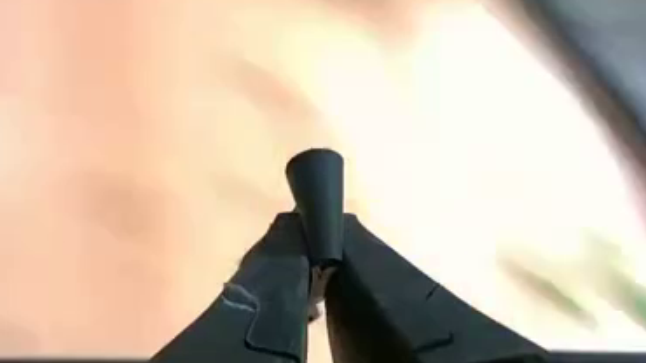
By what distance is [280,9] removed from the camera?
1.283 ft

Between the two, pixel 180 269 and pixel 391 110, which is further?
pixel 391 110

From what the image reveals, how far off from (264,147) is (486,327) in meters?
0.253

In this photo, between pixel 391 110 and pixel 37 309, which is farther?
pixel 391 110

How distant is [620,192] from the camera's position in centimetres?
37.9

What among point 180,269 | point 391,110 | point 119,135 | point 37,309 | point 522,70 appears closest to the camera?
point 37,309

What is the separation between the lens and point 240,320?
6.6 centimetres

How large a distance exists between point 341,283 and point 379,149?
256 mm

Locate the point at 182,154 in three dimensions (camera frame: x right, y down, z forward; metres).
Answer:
(-0.074, -0.014, 0.294)

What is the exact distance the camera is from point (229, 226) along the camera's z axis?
27.8cm

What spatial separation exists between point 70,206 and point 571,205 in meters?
0.286

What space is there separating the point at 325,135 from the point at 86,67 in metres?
0.142

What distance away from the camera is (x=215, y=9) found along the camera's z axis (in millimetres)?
371

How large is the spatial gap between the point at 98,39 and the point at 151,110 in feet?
0.209

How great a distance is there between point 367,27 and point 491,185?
5.72 inches

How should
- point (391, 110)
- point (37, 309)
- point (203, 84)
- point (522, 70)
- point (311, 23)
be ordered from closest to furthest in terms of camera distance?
point (37, 309), point (203, 84), point (391, 110), point (311, 23), point (522, 70)

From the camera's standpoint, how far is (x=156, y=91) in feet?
1.030

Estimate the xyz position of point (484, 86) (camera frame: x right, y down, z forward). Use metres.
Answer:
(0.112, -0.067, 0.406)

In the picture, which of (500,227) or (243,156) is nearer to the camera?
(243,156)

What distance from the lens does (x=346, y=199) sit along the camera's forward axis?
310 mm

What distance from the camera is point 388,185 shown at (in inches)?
12.78

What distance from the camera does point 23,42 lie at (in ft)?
1.002

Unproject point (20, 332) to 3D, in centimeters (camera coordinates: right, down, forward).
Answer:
(-12.1, 6.0, 22.0)
